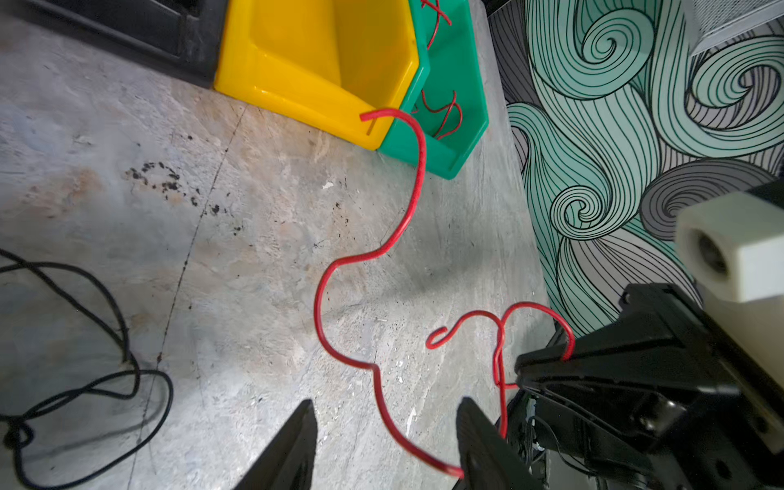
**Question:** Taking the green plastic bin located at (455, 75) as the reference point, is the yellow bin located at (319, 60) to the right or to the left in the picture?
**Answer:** left

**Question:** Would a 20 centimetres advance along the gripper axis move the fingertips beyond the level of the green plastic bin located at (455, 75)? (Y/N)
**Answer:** N

